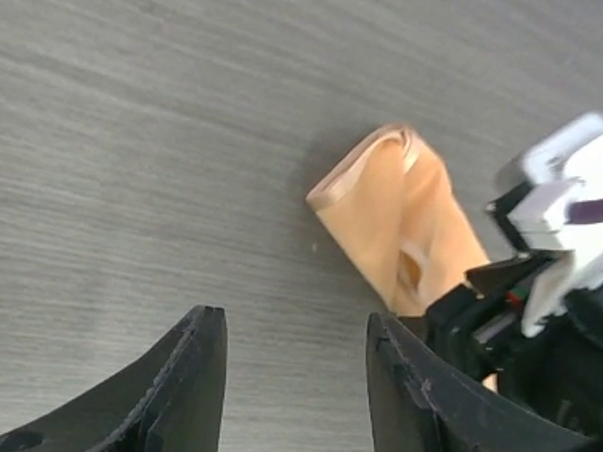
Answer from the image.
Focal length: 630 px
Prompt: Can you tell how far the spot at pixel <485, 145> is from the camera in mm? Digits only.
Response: 446

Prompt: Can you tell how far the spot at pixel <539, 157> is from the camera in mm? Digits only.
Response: 214

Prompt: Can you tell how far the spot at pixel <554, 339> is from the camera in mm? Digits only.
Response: 254

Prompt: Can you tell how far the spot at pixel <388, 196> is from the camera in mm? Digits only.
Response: 358

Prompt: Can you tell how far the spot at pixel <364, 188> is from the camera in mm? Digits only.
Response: 349

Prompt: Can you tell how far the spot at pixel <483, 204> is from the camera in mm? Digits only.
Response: 442

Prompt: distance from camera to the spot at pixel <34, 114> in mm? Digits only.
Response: 290

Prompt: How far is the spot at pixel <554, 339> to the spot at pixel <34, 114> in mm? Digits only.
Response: 248

